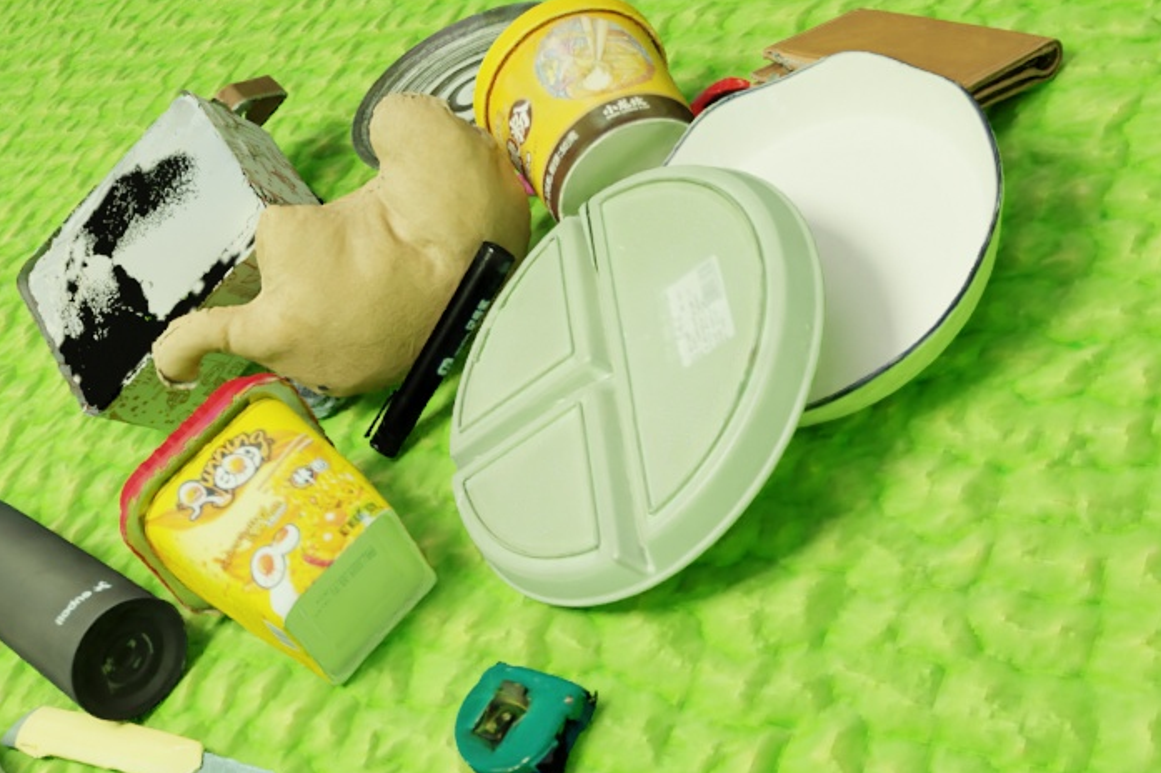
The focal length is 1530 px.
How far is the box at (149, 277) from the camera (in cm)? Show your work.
Edge pixels: (285, 155), (70, 390)
Physical size ~ 20.4 cm
Apparent size = sqrt((285 - 70)**2 + (390 - 155)**2) = 319 px
Distance from the camera = focal length * physical size / apparent size = 1530 * 20.4 / 319 = 97.8 cm
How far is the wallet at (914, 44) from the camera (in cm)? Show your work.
Edge pixels: (776, 42), (1056, 73)
Physical size ~ 15.3 cm
Apparent size = sqrt((1056 - 776)**2 + (73 - 42)**2) = 282 px
Distance from the camera = focal length * physical size / apparent size = 1530 * 15.3 / 282 = 83.0 cm
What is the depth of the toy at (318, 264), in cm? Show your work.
Edge pixels: (440, 99), (165, 381)
Physical size ~ 21.7 cm
Apparent size = sqrt((440 - 165)**2 + (381 - 99)**2) = 394 px
Distance from the camera = focal length * physical size / apparent size = 1530 * 21.7 / 394 = 84.3 cm
